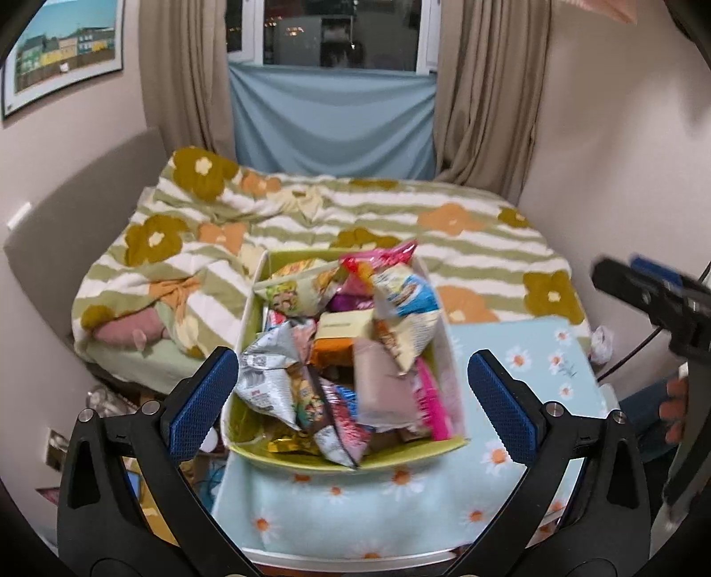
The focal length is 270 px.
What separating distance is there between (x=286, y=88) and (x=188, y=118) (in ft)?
1.82

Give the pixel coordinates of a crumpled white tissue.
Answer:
(600, 341)

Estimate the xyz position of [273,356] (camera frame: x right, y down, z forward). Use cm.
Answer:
(-8.2, 8.3, 26.0)

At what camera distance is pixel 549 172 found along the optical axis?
3.675ft

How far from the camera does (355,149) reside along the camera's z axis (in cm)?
150.0

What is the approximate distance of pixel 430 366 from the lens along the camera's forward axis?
349 mm

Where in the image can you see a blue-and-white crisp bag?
(407, 306)

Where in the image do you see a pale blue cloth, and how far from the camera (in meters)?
(333,120), 1.369 meters

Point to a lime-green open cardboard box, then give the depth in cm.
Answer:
(400, 452), 23.4 cm

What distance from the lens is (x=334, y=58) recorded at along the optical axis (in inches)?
45.56

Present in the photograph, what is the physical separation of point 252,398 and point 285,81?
153.2 centimetres

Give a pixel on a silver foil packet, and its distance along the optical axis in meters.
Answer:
(267, 377), 0.242 meters

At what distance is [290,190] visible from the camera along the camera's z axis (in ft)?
3.69

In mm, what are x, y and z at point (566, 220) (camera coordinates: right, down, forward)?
(1045, -262, 1041)

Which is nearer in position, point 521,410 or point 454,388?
point 521,410

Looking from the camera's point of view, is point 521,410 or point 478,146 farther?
point 478,146

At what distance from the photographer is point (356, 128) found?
1413 mm

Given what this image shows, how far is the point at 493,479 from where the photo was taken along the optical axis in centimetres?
27.3

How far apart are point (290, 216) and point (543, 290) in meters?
1.00

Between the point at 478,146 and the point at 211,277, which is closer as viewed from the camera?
the point at 211,277

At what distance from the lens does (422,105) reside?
1314 mm

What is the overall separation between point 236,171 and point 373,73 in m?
0.90
